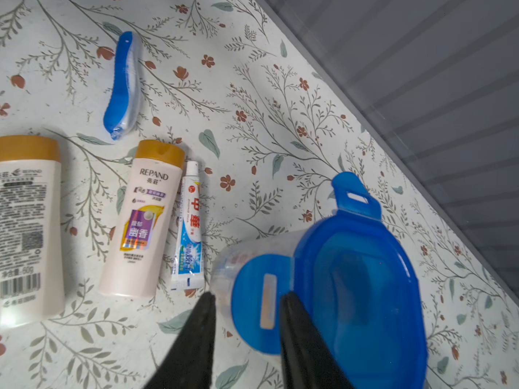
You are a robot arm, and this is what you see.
Give me the side offset to the bottle located at (137, 247), measured from the fingertips. Measure in inches.
=> Left 3.5 inches
In the image from the wrist camera, what shift lines the gripper up on the tan cap located at (6, 148) in inches?
=> Left 6.7 inches and up 0.9 inches
I want to know how far the tan cap located at (6, 148) is from the camera. Measure in inches.
=> 6.7 inches
How much further along its pointing direction must the tool tip go to reach the level of the bottle located at (137, 247) in inches?
=> 3.1 inches
